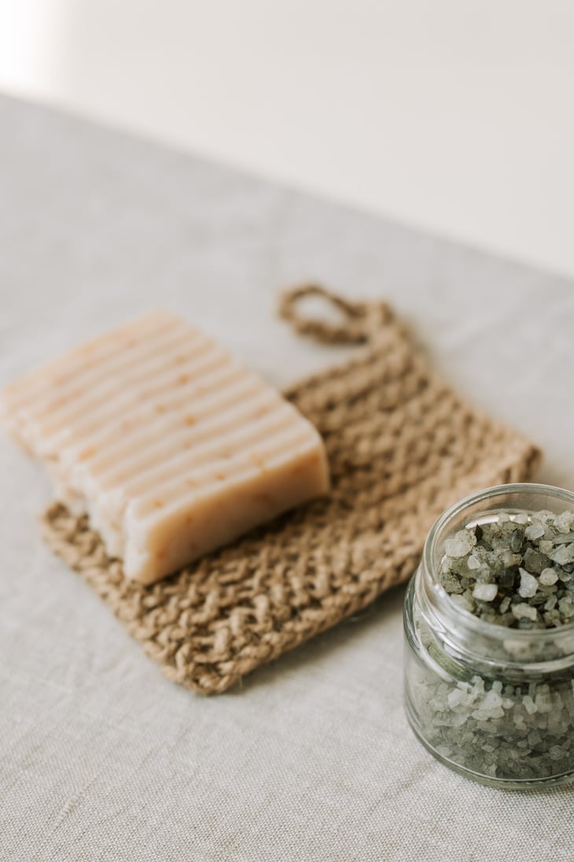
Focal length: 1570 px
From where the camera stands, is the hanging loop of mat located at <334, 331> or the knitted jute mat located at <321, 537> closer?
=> The knitted jute mat
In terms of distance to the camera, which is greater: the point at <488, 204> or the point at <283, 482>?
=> The point at <488, 204>
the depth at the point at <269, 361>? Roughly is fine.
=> 20 inches
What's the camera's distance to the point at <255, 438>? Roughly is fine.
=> 18 inches
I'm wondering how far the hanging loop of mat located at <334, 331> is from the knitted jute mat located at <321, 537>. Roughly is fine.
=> 4 inches
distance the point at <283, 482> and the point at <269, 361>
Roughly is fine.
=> 3 inches
